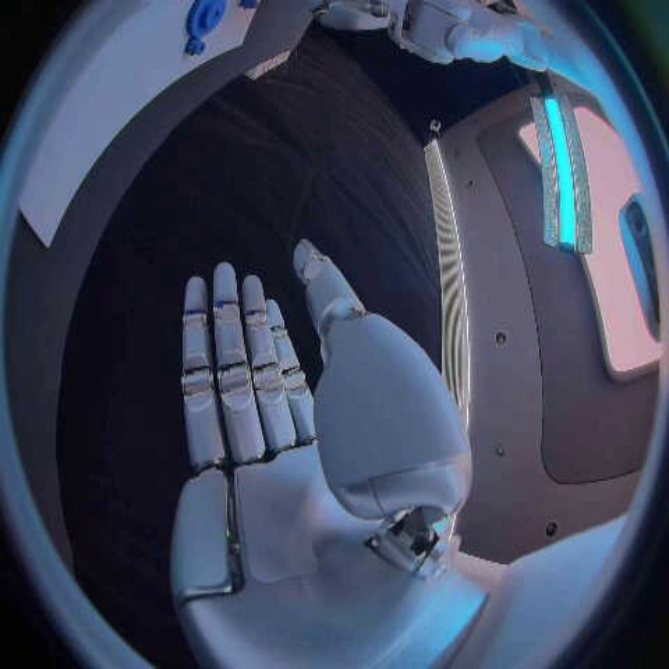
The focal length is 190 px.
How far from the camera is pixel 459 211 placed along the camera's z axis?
5.053ft

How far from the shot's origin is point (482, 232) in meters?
1.278

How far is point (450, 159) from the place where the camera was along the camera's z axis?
1708 millimetres

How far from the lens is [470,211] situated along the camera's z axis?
1.418m

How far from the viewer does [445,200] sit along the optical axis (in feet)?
5.457

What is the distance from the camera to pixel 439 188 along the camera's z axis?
5.728ft

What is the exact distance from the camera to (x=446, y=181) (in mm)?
1738

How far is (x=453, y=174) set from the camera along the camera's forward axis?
165.1cm
